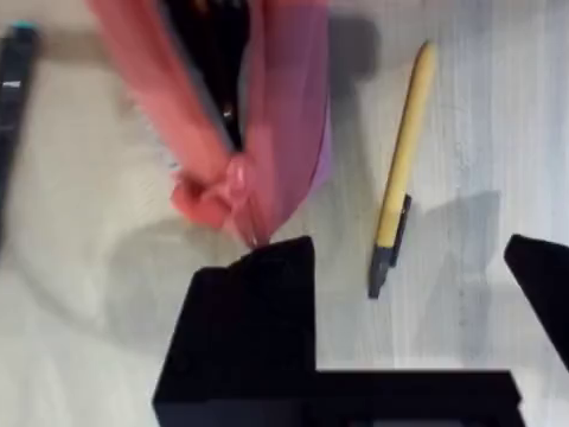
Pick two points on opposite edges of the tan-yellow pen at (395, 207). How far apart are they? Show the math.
Actual span: about 14.7 cm
Endpoints: (377, 297), (429, 42)
Span in pixels = sqrt((429 - 377)^2 + (297 - 42)^2) = 260 px
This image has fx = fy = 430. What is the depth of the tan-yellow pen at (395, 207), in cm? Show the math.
Depth = focal length * actual span / span in pixels = 430 * 14.7 / 260 = 24.3 cm
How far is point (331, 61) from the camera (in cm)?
23.2
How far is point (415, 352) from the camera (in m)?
0.282
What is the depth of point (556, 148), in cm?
26.4
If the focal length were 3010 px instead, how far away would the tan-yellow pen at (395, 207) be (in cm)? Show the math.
Depth = focal length * actual span / span in pixels = 3010 * 14.7 / 260 = 170.2 cm
